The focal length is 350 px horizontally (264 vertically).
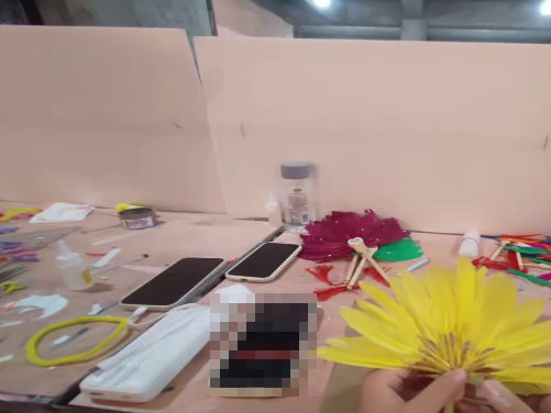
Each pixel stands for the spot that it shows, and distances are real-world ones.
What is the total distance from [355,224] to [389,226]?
0.073 metres

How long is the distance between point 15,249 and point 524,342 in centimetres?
91.0

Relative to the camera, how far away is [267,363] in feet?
1.253

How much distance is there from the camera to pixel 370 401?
25.3 centimetres

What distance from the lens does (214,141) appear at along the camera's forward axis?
2.796 feet

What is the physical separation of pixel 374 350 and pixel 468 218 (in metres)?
0.552

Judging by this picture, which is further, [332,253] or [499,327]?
[332,253]

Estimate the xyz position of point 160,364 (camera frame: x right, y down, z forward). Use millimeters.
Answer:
(-110, 213, 401)

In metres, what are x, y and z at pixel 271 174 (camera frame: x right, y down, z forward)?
(-0.002, -0.094, 0.835)

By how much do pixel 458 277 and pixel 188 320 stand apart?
337 mm

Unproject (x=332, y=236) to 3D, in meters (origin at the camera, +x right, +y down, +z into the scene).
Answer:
(0.112, 0.081, 0.710)

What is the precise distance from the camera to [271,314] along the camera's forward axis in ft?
1.573

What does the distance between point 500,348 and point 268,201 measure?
676 mm

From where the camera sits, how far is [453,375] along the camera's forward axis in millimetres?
242

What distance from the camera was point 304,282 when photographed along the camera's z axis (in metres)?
0.580

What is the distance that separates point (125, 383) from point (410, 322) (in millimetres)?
281

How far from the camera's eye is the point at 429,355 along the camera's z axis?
0.858 feet

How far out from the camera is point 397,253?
2.104ft

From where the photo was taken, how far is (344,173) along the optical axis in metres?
0.764
